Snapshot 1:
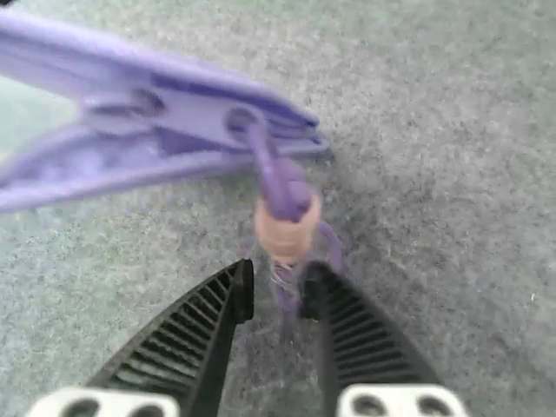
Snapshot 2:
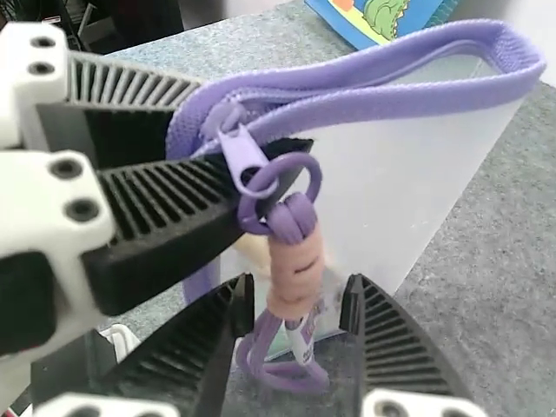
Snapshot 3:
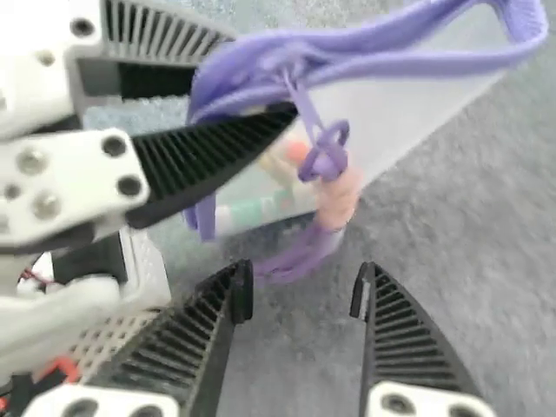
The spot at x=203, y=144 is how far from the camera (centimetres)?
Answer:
about 11.4 cm
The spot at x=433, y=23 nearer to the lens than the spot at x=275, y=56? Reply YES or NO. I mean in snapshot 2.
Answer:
YES
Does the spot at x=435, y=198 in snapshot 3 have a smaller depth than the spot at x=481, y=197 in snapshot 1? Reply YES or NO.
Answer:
NO
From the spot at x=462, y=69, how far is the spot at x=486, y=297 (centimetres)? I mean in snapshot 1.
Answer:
about 15.1 cm
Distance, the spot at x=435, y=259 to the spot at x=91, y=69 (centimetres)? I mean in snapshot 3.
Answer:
about 28.2 cm
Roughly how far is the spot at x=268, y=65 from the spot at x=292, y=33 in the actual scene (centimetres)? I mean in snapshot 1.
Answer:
about 3.7 cm
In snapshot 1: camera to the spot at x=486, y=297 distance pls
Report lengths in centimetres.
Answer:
about 18.6 cm
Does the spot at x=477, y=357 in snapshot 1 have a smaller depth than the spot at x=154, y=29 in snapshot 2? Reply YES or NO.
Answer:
YES
